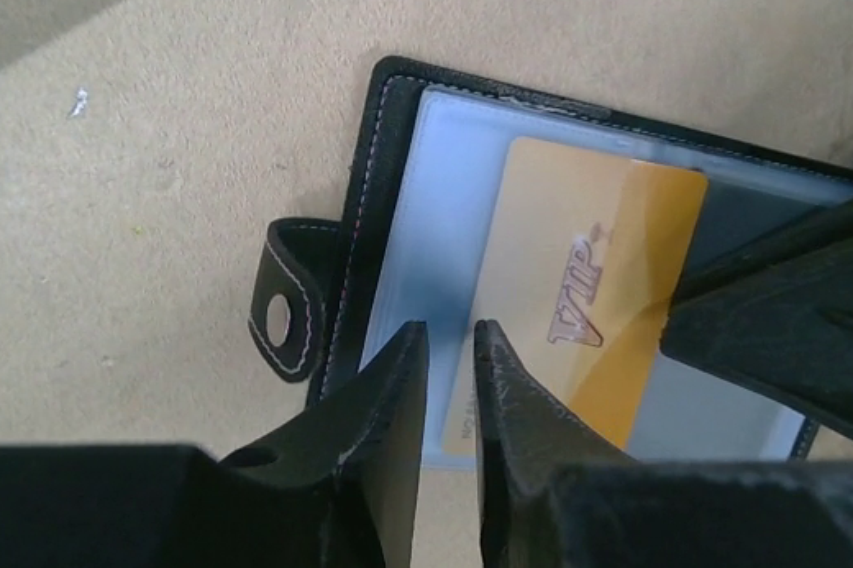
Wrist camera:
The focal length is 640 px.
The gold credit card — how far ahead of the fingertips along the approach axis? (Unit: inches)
1.0 in forward.
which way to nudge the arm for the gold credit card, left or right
From what I can see, right.
